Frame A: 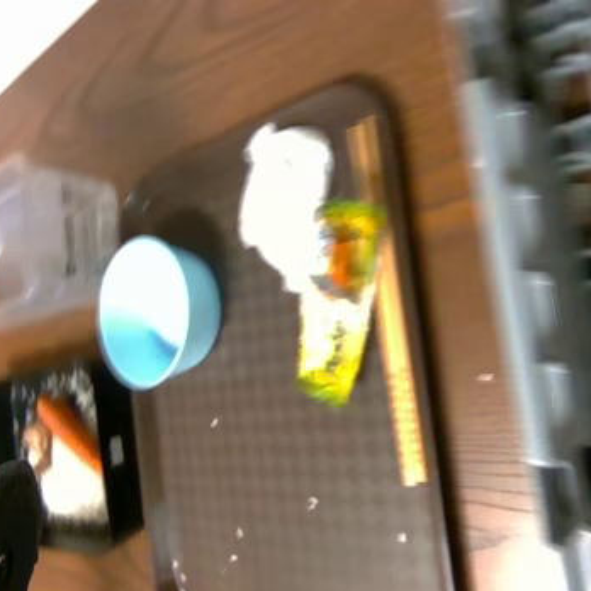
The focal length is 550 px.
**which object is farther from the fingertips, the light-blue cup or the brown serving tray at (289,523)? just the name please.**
light-blue cup

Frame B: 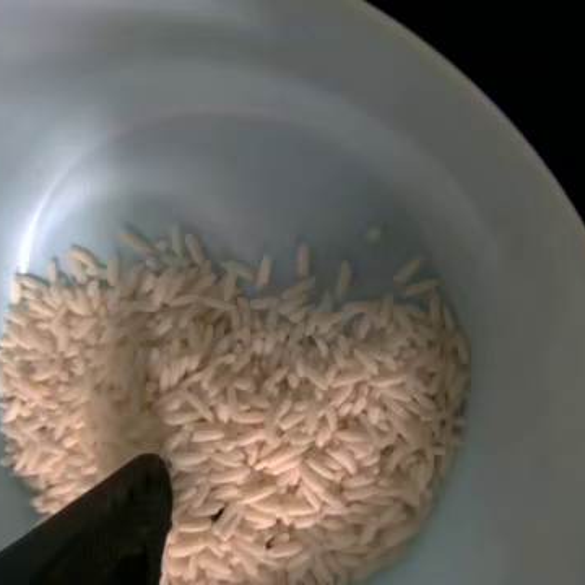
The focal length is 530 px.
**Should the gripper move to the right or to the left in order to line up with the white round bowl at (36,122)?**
left

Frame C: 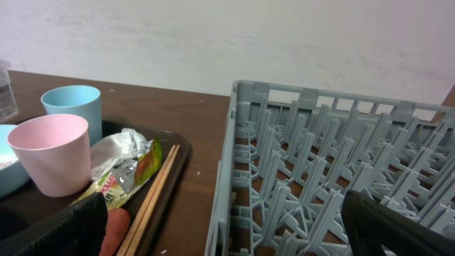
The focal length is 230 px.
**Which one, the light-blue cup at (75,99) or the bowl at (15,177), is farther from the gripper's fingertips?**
light-blue cup

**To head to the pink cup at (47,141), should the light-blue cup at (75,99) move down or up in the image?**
down

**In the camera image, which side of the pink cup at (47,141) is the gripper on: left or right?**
right

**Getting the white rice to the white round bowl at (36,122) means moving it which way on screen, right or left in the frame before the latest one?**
left

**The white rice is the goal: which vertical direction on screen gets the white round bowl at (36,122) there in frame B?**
down

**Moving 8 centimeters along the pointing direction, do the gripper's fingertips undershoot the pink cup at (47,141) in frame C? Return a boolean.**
True

